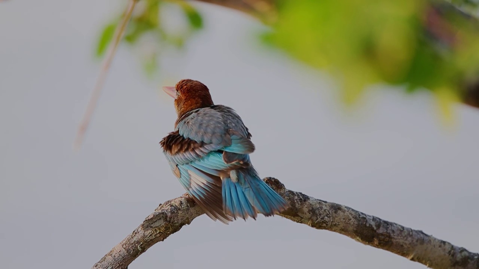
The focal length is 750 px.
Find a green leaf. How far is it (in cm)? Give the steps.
Location: (105, 39)
Edges: (97, 56), (112, 23)
Size in pixels = sqrt((112 - 97)**2 + (56 - 23)**2) = 36 px
True size ~ 4.5 cm
Depth = focal length * true size / size in pixels = 750 * 4.5 / 36 = 93.8 cm
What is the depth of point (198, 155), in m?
0.873
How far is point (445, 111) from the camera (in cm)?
61.2
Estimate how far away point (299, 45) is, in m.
0.534
